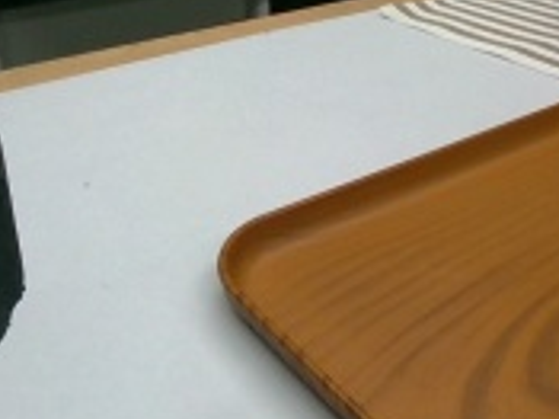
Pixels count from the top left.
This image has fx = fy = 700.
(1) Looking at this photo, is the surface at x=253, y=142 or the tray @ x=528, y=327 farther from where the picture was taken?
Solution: The surface at x=253, y=142, by depth.
